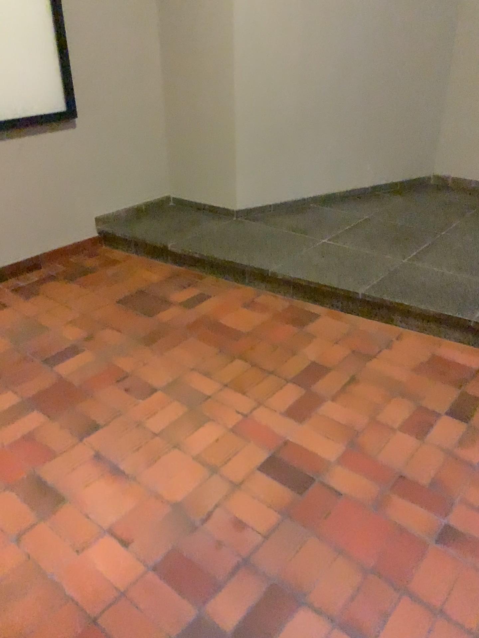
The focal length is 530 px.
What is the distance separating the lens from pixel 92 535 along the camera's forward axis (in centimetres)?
166

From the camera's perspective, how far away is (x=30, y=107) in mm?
3082

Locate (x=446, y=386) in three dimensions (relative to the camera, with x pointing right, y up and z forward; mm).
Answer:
(910, -325, 2316)

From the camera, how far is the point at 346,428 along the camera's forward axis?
2.08 metres

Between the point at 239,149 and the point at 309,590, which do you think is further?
the point at 239,149

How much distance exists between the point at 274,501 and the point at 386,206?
281 cm

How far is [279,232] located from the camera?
3.57 m

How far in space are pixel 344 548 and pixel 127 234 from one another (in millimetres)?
2673

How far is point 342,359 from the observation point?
2504 mm

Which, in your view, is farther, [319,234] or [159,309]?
[319,234]

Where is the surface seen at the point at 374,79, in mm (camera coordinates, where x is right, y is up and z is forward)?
(998, 1709, 3895)

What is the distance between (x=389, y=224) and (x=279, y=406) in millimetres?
1950

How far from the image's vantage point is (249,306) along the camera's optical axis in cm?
295

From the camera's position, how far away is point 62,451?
1.99 metres

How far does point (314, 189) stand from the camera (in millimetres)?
4074

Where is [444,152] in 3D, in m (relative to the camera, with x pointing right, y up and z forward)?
(1.71, 1.33, 4.40)

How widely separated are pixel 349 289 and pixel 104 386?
4.47ft

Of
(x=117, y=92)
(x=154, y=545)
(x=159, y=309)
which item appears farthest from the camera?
(x=117, y=92)

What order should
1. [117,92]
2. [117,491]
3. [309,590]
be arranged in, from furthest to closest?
[117,92] → [117,491] → [309,590]

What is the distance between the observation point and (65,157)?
3.36 metres

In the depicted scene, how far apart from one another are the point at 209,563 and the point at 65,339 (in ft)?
4.89

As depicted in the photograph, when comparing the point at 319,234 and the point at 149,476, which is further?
the point at 319,234

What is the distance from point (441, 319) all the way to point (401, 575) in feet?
4.70
